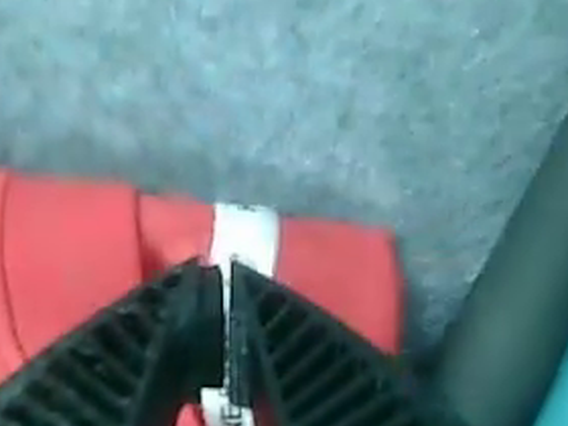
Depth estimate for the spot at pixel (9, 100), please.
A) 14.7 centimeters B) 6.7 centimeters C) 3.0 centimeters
A
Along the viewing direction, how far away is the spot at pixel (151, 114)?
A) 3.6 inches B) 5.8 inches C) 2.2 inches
B
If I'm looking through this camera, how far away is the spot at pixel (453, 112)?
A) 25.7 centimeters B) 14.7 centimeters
B
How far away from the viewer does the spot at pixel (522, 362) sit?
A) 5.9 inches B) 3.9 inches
A
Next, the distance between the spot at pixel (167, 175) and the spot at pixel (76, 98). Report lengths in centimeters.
1.9 centimeters
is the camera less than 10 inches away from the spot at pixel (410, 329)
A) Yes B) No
A
